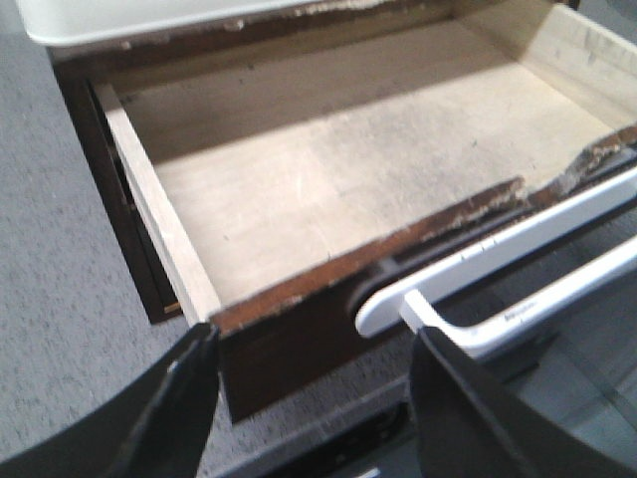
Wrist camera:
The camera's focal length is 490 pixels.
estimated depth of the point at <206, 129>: 32cm
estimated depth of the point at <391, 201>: 29cm
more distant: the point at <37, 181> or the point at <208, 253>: the point at <37, 181>
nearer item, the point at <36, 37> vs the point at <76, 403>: the point at <36, 37>
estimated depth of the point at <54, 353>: 34cm
